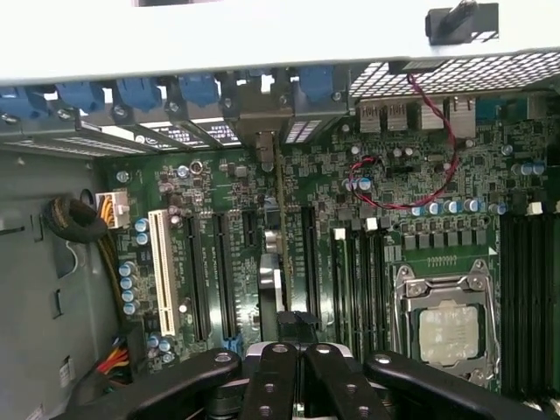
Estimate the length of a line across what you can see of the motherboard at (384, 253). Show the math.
Physical size ≈ 31.0 cm
Endpoints: (119, 253), (551, 253)
Size in the image = 551 - 119 = 432 px
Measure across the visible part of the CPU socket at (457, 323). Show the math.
Physical size ≈ 7.5 cm
Endpoints: (393, 328), (495, 321)
Size in the image = √((495 - 393)² + (328 - 321)²) = 102 px
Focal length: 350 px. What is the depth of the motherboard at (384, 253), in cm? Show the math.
Depth = focal length · physical size / size in the image = 350 · 31.0 / 432 = 25.1 cm
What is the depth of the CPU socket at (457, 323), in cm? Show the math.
Depth = focal length · physical size / size in the image = 350 · 7.5 / 102 = 25.7 cm
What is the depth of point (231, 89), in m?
0.126
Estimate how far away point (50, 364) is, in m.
0.176
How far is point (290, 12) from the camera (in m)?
0.087
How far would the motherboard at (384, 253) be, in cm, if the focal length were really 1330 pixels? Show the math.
Depth = focal length · physical size / size in the image = 1330 · 31.0 / 432 = 95.4 cm
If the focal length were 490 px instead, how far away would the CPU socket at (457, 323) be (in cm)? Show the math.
Depth = focal length · physical size / size in the image = 490 · 7.5 / 102 = 36.0 cm
